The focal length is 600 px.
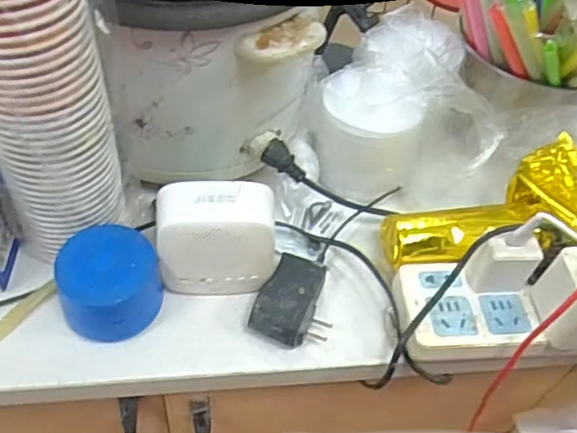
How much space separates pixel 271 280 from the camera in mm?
478

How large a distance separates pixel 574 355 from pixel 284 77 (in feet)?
1.06

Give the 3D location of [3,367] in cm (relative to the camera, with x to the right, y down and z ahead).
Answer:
(-21.1, 11.2, 43.5)

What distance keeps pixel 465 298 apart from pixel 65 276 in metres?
0.30

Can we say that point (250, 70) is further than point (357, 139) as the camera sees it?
No

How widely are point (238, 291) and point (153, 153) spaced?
13.4 centimetres

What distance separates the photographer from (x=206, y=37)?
0.42 m

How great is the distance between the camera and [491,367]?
465 millimetres

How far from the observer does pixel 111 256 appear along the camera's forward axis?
0.44 meters

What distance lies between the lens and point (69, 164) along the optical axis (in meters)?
0.41

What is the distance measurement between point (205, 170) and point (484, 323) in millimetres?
257

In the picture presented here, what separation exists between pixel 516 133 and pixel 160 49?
12.97 inches

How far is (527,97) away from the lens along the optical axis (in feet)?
1.91

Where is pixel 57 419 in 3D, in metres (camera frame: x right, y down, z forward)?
(-0.463, 0.406, 1.176)

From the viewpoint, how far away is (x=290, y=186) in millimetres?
521

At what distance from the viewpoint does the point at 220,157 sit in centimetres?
51.0

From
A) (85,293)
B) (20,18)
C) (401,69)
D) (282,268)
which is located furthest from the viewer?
(401,69)

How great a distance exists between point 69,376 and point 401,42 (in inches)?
15.68

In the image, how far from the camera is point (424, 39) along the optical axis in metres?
0.54

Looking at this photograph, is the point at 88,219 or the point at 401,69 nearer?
the point at 88,219

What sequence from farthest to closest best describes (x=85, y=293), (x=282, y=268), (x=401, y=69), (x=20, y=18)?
(x=401, y=69), (x=282, y=268), (x=85, y=293), (x=20, y=18)

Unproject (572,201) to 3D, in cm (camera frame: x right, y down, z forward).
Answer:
(22.4, -1.2, 48.5)
